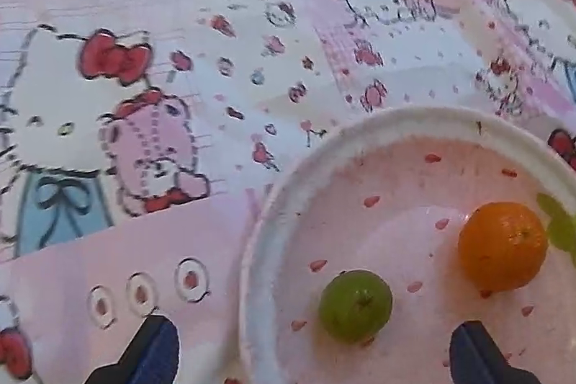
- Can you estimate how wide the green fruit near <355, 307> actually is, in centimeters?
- 3 centimeters.
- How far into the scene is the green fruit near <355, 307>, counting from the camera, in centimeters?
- 18 centimeters.
